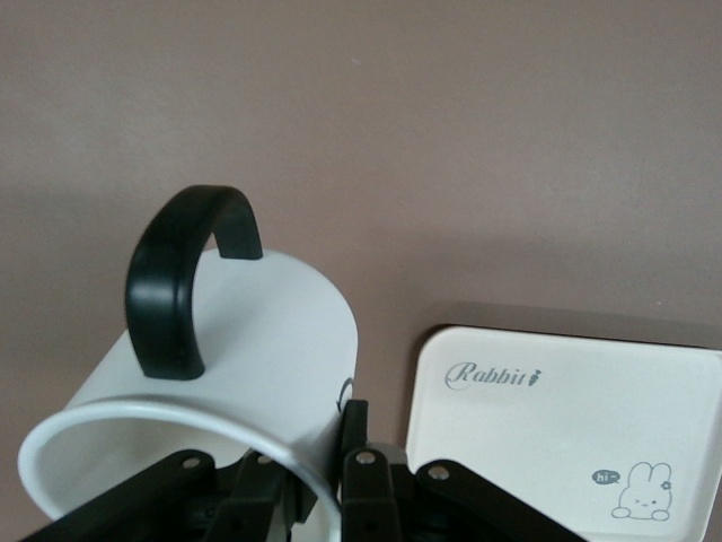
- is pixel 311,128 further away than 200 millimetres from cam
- Yes.
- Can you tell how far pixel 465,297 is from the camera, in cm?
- Pixel 465,297 sits about 38.5 centimetres away.
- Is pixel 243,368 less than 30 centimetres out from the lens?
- Yes.
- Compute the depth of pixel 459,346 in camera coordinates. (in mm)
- Roughly 389 millimetres from the viewpoint.
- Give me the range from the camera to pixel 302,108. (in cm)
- I'd say 35.0 centimetres.
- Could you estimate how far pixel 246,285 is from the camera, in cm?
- Pixel 246,285 sits about 15.2 centimetres away.
